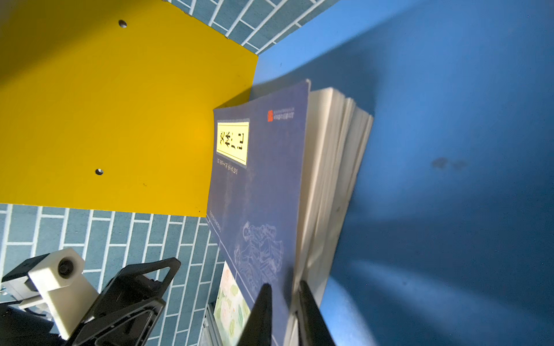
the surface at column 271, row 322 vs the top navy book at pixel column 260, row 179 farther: The top navy book at pixel column 260, row 179.
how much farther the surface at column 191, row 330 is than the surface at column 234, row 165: 478 millimeters.
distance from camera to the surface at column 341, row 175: 93 millimeters.
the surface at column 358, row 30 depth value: 116 millimeters.
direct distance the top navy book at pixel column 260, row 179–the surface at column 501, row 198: 101 millimeters.
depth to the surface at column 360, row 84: 110 millimeters.
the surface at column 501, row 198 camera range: 61 millimeters.
